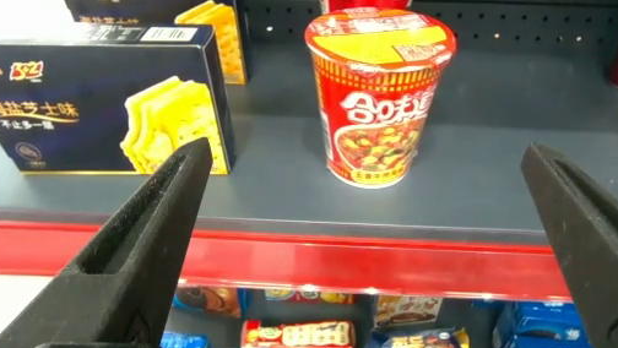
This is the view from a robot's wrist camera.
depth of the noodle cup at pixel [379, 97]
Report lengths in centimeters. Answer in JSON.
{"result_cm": 22.5}

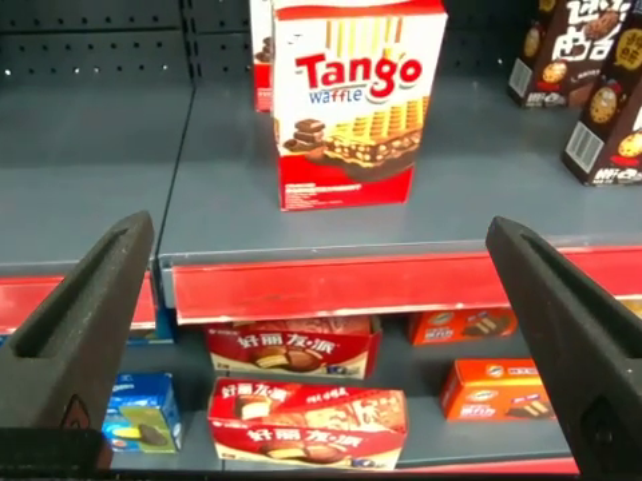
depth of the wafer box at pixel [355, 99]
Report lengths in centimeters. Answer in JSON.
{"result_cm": 27.3}

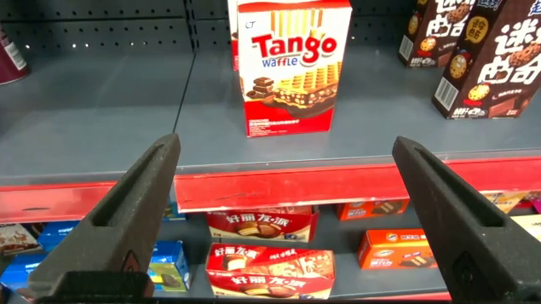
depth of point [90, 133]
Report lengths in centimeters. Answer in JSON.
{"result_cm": 31.9}

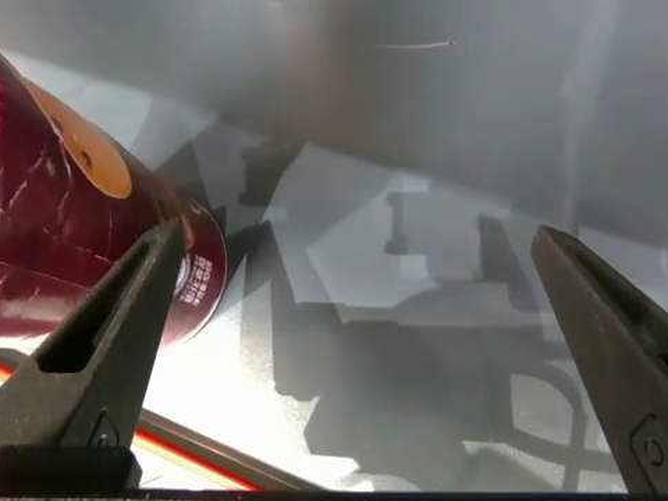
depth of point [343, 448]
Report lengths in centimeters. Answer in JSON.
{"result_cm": 15.8}

